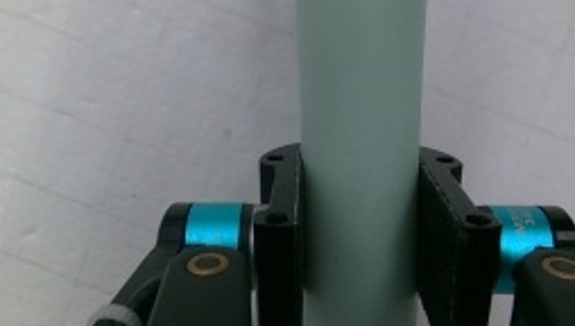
In this photo, of the spot at <424, 112> and the spot at <453, 211>, the more distant one is the spot at <424, 112>.
The straight-line distance between the spot at <453, 211> and the spot at <143, 62> is nine centimetres.
The camera is separated from the spot at <53, 12> by thirteen centimetres.
The range from the camera to the spot at <322, 177> is nine centimetres.
Looking through the camera, the spot at <143, 62> is about thirteen centimetres away.
The estimated depth of the spot at <512, 166> from the camera is twelve centimetres.
